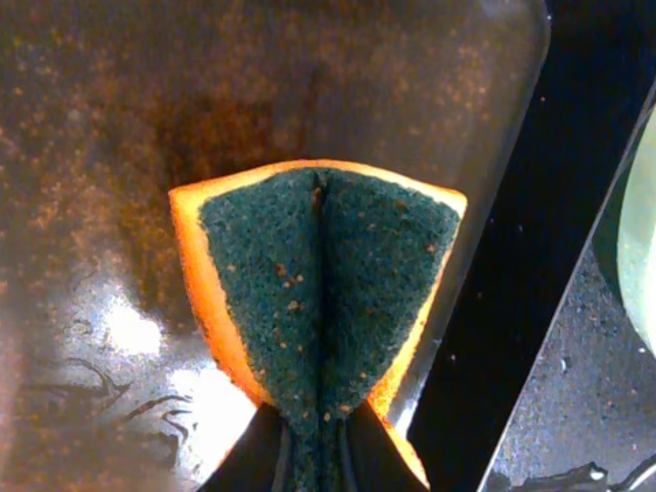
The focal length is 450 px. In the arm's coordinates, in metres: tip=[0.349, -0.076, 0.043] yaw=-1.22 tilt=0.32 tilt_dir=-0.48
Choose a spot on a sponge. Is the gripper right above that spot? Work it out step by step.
Sponge: at (302, 316)
Going straight down, the gripper lands at: (308, 403)
Offset right in the image ≈ -0.003 m
Offset up in the image ≈ 0.024 m
Image right, in the arm's axes = (cos(yaw), sin(yaw)) = (cos(-1.22), sin(-1.22)) = (0.344, -0.939)
Image up, in the arm's axes = (-sin(yaw), cos(yaw)) = (0.939, 0.344)
Move = offset right × image right + offset up × image up = -0.003 × (0.344, -0.939) + 0.024 × (0.939, 0.344) = (0.022, 0.011) m
Goal = tip + move = (0.349, -0.076) + (0.022, 0.011) = (0.371, -0.065) m
Distance to move = √(0.022² + 0.011²) = 0.025 m
Lined up (within 0.02 m)? 0.025 ≥ 0.02, so no
